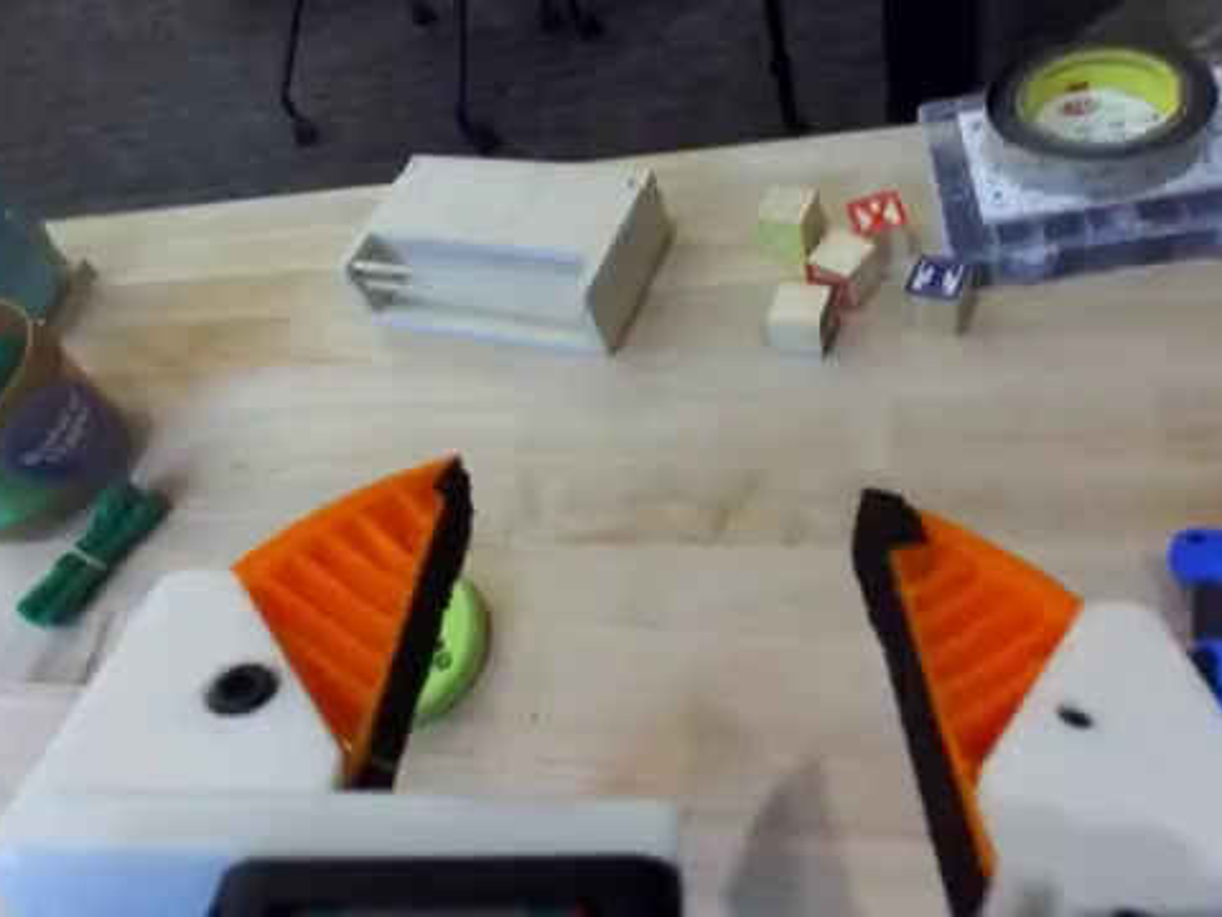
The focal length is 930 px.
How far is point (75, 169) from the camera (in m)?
2.73
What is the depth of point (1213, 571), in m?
0.38
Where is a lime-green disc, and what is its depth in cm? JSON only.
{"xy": [464, 632], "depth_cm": 46.3}
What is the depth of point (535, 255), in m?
0.56
